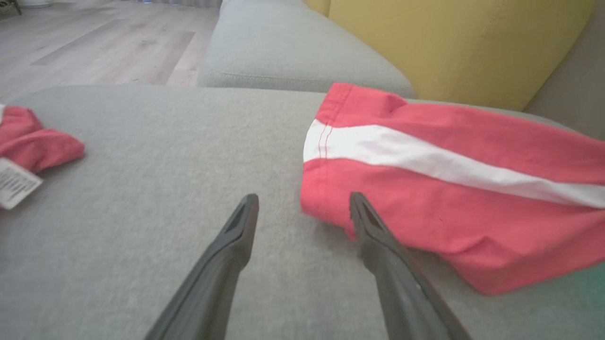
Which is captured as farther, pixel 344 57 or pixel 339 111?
pixel 344 57

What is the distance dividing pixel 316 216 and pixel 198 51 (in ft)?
5.856

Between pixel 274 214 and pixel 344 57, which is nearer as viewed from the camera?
pixel 274 214

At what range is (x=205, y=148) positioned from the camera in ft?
0.709

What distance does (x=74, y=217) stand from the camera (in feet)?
0.488

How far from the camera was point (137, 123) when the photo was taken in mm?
235

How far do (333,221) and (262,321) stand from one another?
0.231ft

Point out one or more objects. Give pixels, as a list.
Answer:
- white tag [14, 183]

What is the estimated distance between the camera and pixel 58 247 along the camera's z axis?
5.29 inches

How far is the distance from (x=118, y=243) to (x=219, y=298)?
0.396ft

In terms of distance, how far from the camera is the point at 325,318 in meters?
0.130

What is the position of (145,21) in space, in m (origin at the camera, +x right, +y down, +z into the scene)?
(-1.384, -1.413, 1.969)

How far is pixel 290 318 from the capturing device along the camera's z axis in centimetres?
12.8

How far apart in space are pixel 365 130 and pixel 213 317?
156 millimetres

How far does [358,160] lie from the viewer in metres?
0.164

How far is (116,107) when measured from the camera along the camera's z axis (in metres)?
0.257

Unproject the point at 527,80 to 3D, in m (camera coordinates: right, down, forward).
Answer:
(0.576, -0.256, 0.562)

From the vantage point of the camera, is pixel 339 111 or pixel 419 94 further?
pixel 419 94
